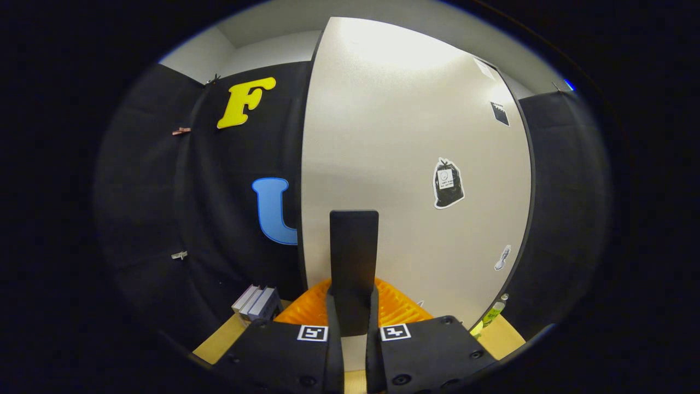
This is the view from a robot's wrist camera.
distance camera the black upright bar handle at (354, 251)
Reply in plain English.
The range from the camera to the black upright bar handle at (354, 251) is 11.3 cm.
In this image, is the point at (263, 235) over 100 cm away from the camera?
No
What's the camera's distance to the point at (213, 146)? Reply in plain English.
Relative to the camera, the point at (213, 146) sits at a depth of 59.1 cm.
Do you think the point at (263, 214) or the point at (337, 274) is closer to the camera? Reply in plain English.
Between the point at (263, 214) and the point at (337, 274), the one more in the foreground is the point at (337, 274).
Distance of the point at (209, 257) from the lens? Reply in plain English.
Relative to the camera, the point at (209, 257) sits at a depth of 60.7 cm.
